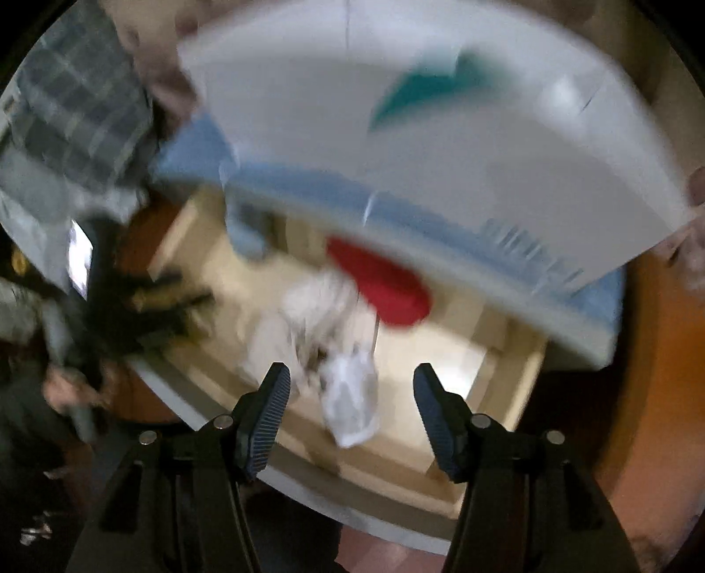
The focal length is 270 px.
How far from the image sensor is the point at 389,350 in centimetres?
30.5

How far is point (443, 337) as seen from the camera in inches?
11.88

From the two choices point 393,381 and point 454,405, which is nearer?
point 454,405

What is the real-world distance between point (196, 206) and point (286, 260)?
0.144 metres

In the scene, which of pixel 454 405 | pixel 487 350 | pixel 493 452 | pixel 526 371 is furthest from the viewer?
pixel 487 350

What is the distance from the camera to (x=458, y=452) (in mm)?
66

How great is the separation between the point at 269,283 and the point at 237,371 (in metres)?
0.124

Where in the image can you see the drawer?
(520, 366)

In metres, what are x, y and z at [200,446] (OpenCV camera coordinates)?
(-0.044, 0.044, 0.061)

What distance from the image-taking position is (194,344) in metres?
0.326

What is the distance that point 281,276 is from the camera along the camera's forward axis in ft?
1.154

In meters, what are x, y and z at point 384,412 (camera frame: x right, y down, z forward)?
(0.039, 0.136, 0.293)

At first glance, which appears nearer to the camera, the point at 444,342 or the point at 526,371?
the point at 526,371

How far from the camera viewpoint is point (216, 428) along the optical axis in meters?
0.070

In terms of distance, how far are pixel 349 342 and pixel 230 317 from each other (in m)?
0.173

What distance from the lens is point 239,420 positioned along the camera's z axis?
7.7cm

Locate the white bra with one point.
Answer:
(334,352)

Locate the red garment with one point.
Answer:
(384, 281)

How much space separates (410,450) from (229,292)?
0.312m

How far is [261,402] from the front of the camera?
0.084 metres
